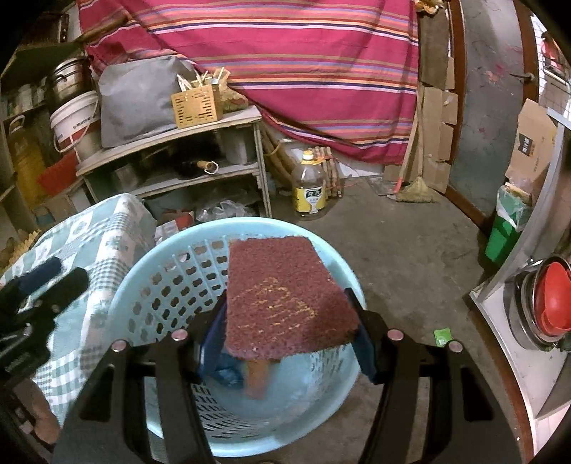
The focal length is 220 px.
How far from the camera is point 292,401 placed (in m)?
0.275

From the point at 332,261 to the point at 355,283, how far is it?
0.119ft

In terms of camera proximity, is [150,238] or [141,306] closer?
[141,306]

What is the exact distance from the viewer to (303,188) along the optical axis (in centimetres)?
99.0

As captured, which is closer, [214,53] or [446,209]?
[214,53]

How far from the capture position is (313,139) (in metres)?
1.091

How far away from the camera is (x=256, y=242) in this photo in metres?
0.143

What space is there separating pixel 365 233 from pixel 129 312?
38.69 inches

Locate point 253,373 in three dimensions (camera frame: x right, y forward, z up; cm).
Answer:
(-5.3, 30.0, -22.5)

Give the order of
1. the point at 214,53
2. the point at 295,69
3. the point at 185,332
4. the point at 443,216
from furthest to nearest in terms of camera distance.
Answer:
the point at 443,216 → the point at 295,69 → the point at 214,53 → the point at 185,332

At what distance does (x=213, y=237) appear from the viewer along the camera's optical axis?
0.871ft

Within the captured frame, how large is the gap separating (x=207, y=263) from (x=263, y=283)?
200 millimetres

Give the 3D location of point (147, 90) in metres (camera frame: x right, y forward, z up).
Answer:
(-0.490, 0.532, 0.508)

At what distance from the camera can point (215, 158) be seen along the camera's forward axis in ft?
2.646

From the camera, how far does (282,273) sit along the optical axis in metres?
0.115

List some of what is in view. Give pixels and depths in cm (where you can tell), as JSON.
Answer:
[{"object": "metal pot", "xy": [68, 80]}, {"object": "bare concrete floor", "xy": [410, 250], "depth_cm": 89.0}, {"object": "broom", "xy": [419, 181], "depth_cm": 115.3}, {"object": "grey bag", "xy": [139, 100], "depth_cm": 54.7}, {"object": "white bucket", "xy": [73, 121]}]

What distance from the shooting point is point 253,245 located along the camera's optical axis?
139mm

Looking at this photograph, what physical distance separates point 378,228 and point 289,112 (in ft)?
2.342
